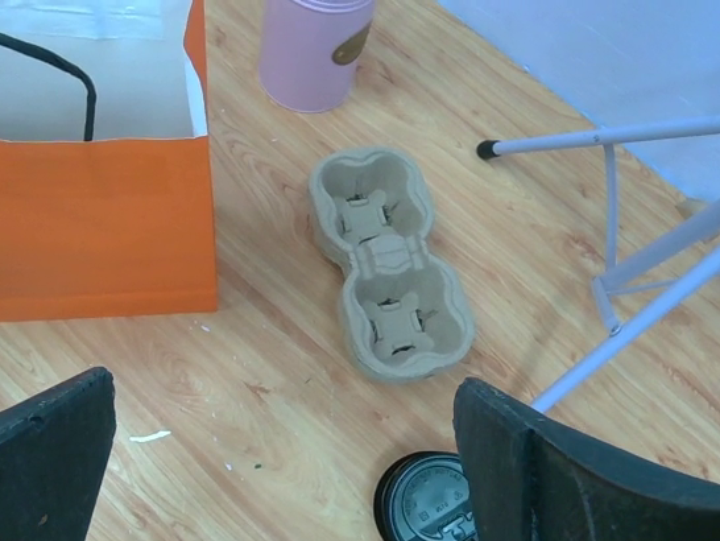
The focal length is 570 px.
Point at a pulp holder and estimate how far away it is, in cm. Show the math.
Location: (402, 302)
Opposite edges: (350, 149), (425, 376)
Apparent size = √((425 − 350)² + (376 − 149)²) = 239 px
Actual size ≈ 21.7 cm
Depth = focal length × actual size / apparent size = 570 × 21.7 / 239 = 51.8 cm
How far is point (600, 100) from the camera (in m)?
0.641
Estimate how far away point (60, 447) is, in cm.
11.6
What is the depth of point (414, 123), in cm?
63.1
